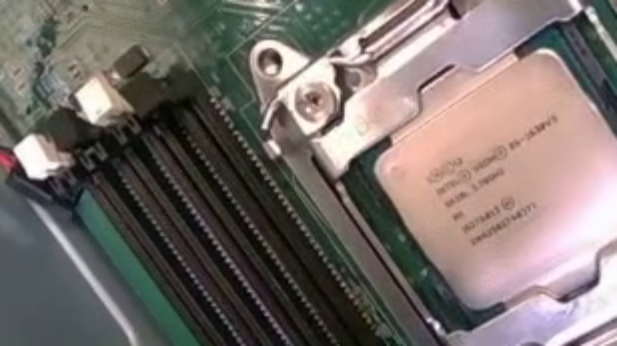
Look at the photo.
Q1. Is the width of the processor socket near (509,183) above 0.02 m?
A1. yes

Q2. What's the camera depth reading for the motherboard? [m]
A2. 0.151

